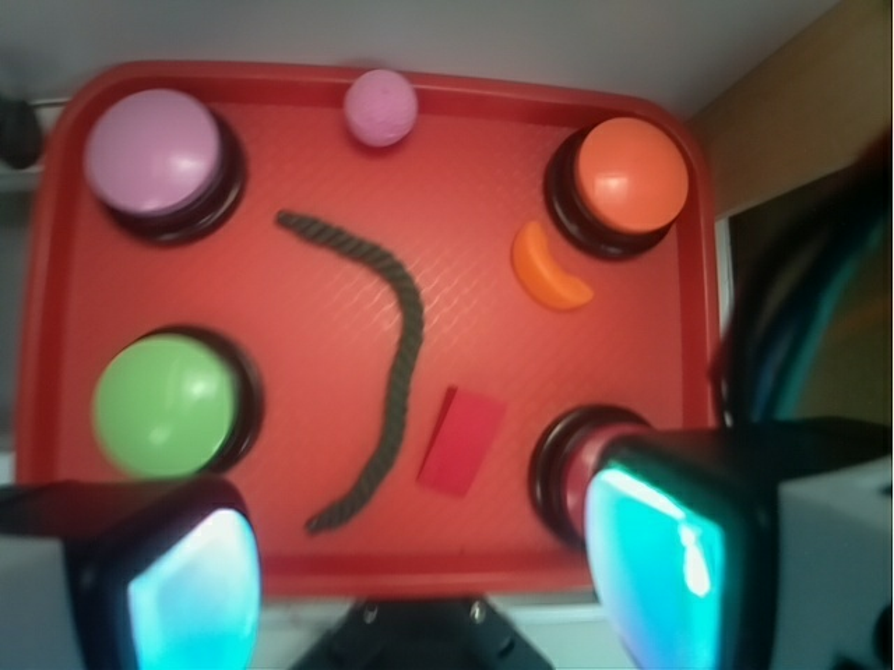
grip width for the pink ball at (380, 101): 4.0 centimetres.
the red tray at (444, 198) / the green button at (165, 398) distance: 18.9 centimetres.
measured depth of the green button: 21.6 centimetres.
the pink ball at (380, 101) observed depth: 24.7 centimetres.
